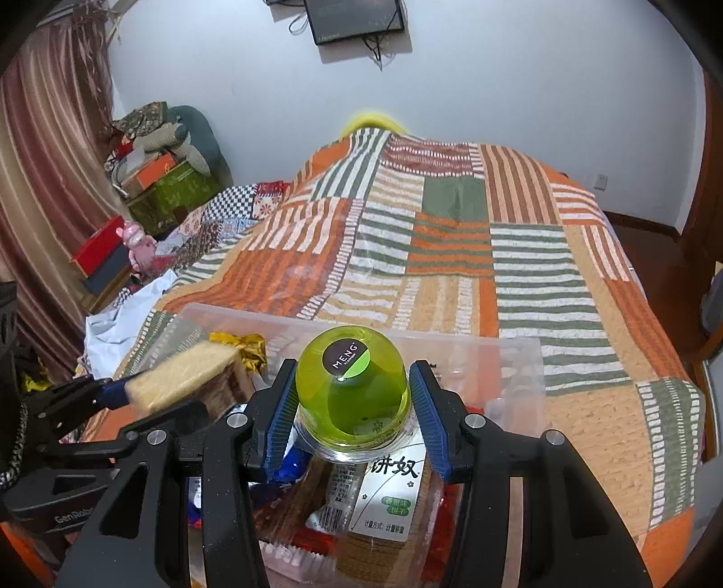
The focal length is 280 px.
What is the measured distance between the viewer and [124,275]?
31.63 inches

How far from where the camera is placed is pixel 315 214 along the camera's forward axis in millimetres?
421

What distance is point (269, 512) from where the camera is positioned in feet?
0.35

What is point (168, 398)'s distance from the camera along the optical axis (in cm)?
11.9

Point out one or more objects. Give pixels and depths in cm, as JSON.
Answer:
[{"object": "patchwork bed", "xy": [451, 253], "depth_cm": 36.1}, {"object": "green jelly cup", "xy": [353, 384], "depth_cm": 8.9}]

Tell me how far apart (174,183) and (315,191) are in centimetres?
120.5

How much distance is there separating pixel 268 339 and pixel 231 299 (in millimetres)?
194

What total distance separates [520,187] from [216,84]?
5.122 feet

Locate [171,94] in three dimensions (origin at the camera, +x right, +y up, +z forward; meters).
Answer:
(-1.114, 1.253, 1.071)

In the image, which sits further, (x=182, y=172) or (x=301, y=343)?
(x=182, y=172)

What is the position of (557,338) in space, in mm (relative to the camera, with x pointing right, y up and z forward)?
(191, -36, 209)

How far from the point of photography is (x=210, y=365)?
0.15 meters

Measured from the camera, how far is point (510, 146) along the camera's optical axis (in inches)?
41.09

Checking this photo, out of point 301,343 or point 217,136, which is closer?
point 301,343

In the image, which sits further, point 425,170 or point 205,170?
point 205,170

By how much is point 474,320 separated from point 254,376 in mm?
212

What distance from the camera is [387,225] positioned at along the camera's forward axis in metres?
0.39

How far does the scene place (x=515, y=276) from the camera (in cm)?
29.9
